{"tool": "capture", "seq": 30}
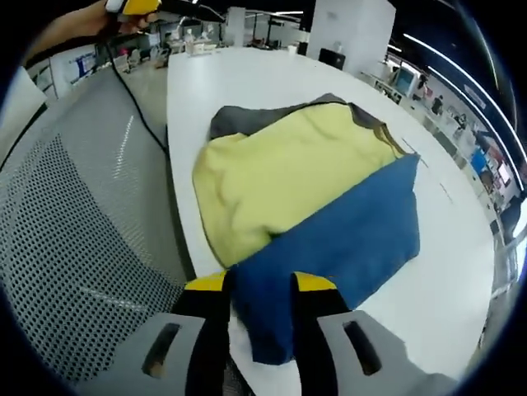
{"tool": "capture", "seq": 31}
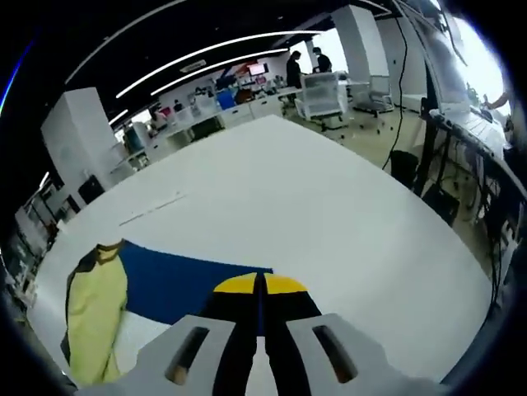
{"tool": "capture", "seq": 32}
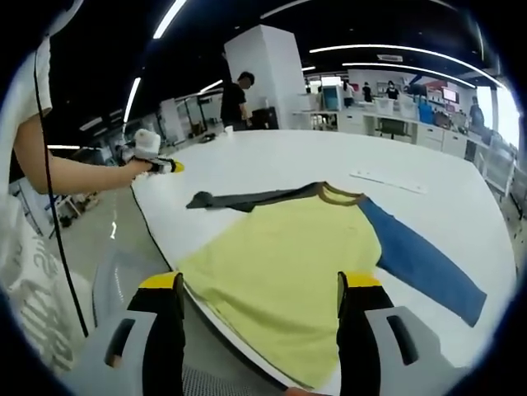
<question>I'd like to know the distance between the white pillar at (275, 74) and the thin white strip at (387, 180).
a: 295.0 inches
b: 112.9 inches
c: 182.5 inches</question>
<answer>b: 112.9 inches</answer>
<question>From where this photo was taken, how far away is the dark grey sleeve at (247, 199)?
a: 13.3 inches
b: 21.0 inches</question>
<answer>b: 21.0 inches</answer>
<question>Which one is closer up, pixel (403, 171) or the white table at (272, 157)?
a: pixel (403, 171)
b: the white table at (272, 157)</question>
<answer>a: pixel (403, 171)</answer>
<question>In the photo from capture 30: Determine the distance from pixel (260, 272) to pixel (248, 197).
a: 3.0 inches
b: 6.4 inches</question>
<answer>a: 3.0 inches</answer>
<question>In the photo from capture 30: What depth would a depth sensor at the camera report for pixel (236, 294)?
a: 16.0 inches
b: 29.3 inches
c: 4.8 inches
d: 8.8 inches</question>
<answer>c: 4.8 inches</answer>
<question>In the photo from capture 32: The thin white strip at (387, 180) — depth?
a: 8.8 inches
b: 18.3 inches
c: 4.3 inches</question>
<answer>b: 18.3 inches</answer>
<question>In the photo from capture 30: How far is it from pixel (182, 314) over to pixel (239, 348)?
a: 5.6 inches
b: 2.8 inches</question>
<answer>b: 2.8 inches</answer>
